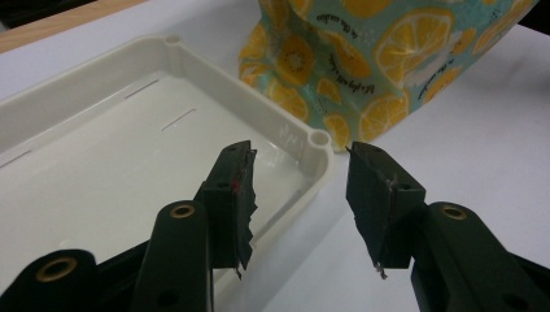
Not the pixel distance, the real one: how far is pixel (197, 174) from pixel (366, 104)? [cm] distance from pixel (197, 174) to pixel (366, 104) is roughly 13.3cm
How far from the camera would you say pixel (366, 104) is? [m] The range from the camera to pixel (366, 104) is 0.194m.
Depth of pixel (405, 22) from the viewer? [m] The depth of pixel (405, 22) is 0.148m.
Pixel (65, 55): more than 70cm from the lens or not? Nope
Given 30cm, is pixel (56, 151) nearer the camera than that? Yep
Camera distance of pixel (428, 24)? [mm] The range from the camera to pixel (428, 24) is 148mm.
